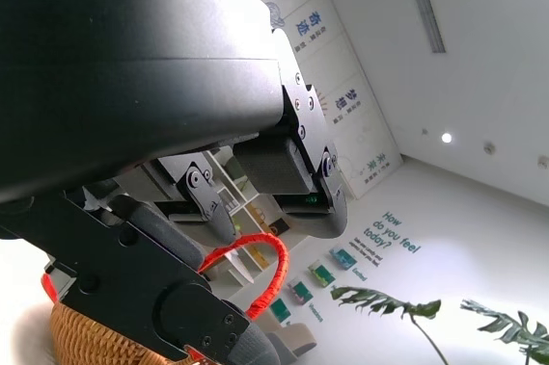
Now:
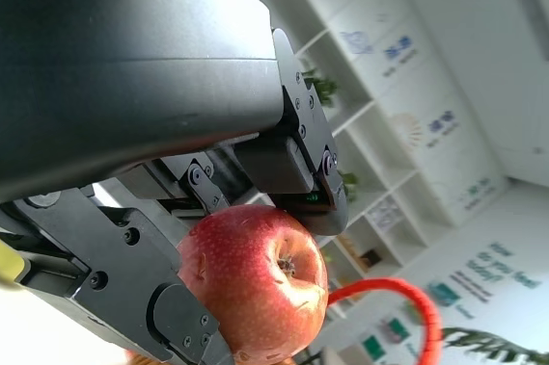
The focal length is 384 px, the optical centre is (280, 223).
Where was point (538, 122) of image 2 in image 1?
[426, 107]
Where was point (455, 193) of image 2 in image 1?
[357, 167]
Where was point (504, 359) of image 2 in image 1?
[385, 312]
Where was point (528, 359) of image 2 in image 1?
[404, 311]
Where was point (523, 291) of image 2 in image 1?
[407, 255]
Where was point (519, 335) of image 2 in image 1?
[401, 292]
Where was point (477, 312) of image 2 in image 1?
[369, 274]
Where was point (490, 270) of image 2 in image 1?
[382, 237]
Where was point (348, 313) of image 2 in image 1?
[257, 278]
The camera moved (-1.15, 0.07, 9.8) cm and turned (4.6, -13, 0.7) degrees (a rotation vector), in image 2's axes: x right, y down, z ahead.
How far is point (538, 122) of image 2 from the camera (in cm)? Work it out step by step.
Same point in image 1: (426, 107)
Lens distortion: small
Without the rotation = (426, 107) rotated by (-4.6, 13, -0.7) degrees = (531, 126)
Parallax in x = 531 − 538 = -7 px, too small to triangulate
Depth ≈ 293.7 cm
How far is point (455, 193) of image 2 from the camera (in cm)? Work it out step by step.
Same point in image 1: (357, 167)
Lens distortion: small
Without the rotation = (357, 167) rotated by (-4.6, 13, -0.7) degrees = (452, 194)
Parallax in x = 452 − 455 = -3 px, too small to triangulate
Depth ≈ 380.6 cm
